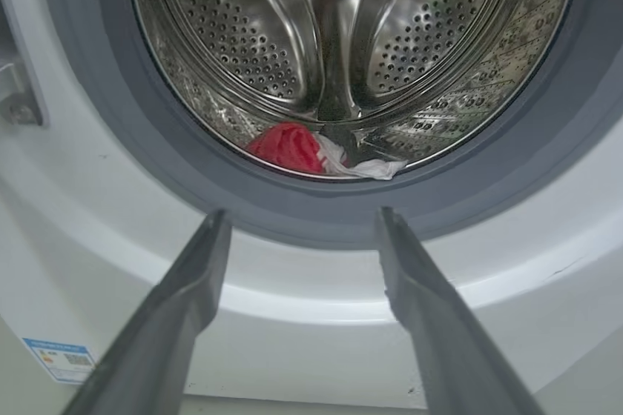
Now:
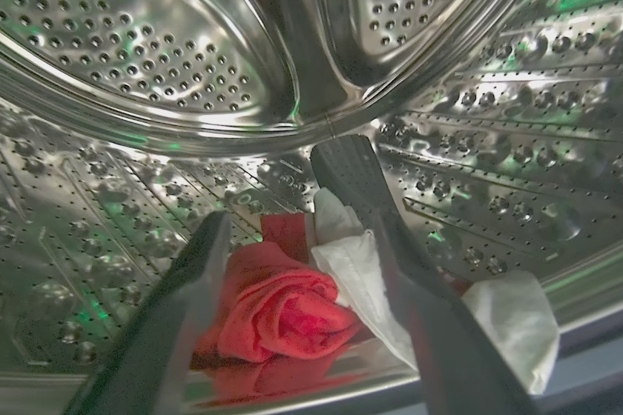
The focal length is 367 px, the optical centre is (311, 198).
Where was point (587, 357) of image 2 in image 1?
[416, 172]
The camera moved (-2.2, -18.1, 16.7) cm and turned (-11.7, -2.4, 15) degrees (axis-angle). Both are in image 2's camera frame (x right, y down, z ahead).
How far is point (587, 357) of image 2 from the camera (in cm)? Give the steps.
In image 1: (416, 172)
Lens distortion: too large to triangulate
Depth by eye ≈ 14.7 cm
